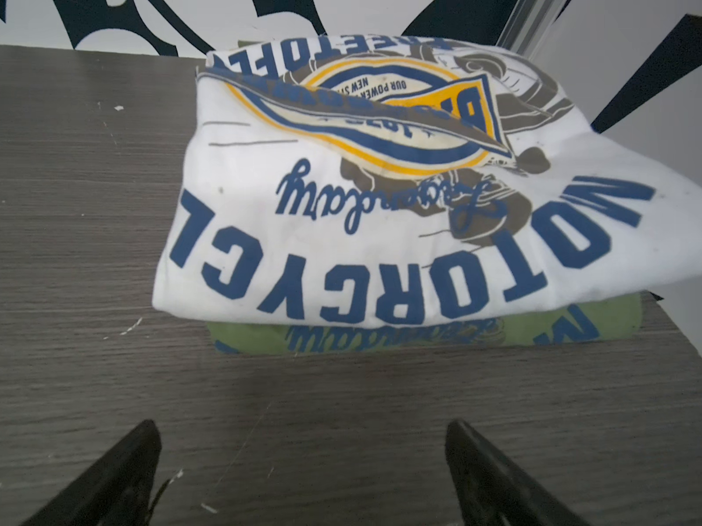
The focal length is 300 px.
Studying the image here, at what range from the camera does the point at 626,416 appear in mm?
175

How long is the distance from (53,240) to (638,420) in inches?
13.52

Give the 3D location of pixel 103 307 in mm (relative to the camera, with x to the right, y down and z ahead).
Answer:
(-136, 23, 144)

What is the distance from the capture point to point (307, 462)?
5.05 inches

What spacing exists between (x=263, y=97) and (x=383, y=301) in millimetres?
112

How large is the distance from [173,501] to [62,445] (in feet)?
0.180

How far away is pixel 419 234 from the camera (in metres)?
0.132

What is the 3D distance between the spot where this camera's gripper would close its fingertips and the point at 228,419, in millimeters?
59

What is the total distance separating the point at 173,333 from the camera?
145mm

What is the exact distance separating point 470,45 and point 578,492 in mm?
263

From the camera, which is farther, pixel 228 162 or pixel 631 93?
pixel 631 93

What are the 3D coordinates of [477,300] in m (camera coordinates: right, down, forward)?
(0.050, 0.014, 0.128)

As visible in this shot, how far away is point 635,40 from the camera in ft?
0.964

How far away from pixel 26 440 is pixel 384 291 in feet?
0.537

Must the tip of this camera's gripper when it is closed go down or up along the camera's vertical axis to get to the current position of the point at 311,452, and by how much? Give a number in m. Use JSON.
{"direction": "down", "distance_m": 0.029}

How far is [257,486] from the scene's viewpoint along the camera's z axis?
0.119 meters

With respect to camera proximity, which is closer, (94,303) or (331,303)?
(331,303)

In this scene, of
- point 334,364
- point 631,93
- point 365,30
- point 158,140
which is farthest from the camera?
point 365,30

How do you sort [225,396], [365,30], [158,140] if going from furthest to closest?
1. [365,30]
2. [158,140]
3. [225,396]

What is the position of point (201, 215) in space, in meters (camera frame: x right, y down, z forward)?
(-0.059, -0.018, 0.108)

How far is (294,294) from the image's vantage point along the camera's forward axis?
0.115 m

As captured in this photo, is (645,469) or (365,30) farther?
(365,30)

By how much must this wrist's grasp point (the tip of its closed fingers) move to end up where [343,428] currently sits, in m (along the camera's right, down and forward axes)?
(0.011, 0.022, 0.046)

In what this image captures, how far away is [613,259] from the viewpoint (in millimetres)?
130

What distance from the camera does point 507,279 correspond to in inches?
5.12

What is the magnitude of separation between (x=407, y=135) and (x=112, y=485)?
0.567 ft

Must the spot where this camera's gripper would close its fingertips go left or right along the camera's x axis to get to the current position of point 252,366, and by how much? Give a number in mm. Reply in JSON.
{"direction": "left", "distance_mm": 36}
